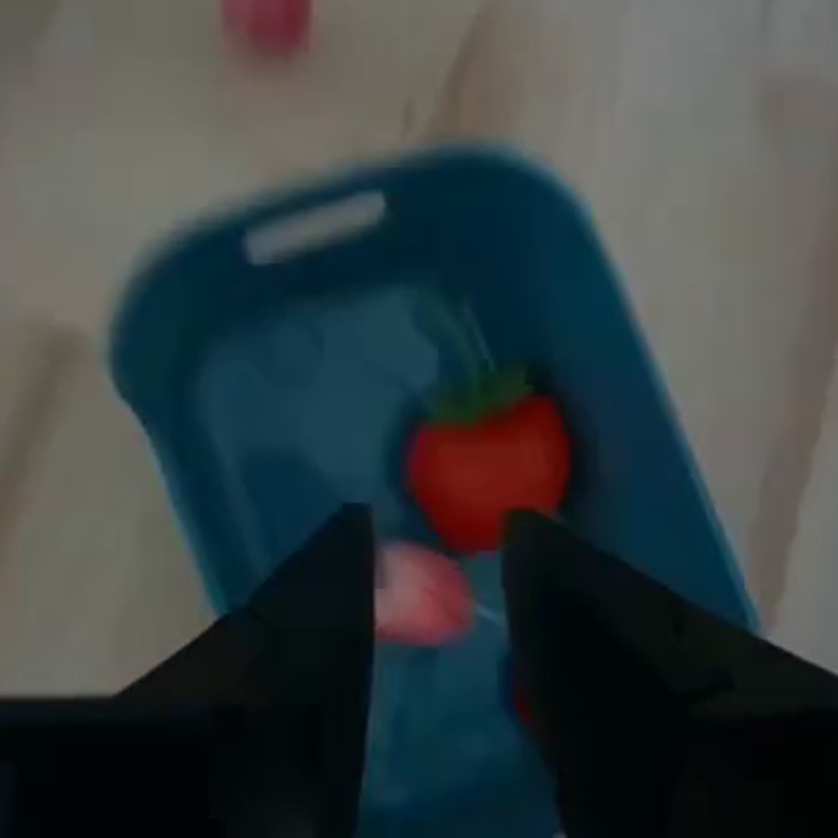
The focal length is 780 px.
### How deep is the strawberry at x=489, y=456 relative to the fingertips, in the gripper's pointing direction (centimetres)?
7.4 centimeters

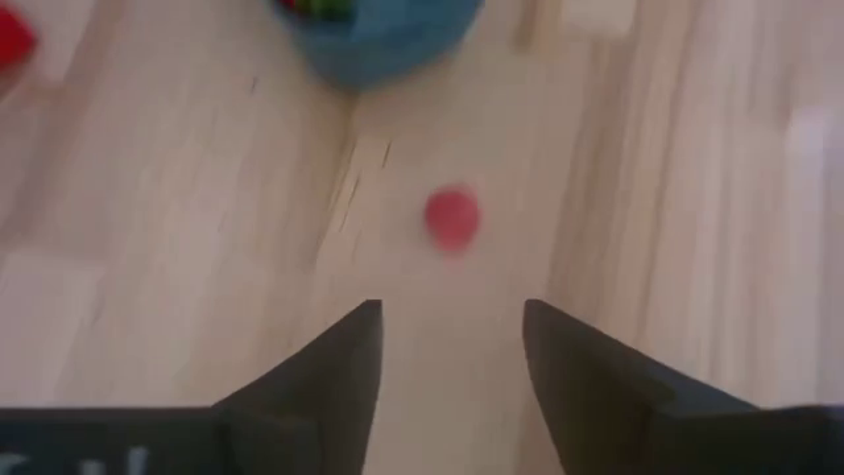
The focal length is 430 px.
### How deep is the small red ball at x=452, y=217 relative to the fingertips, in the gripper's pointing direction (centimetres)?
8.7 centimeters

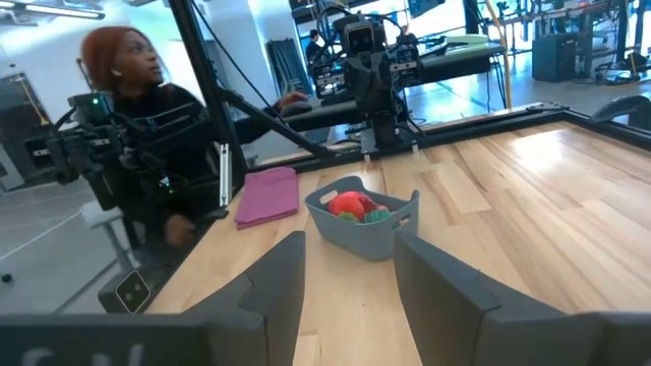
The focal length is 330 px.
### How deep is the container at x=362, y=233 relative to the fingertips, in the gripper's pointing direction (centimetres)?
25.1 centimeters

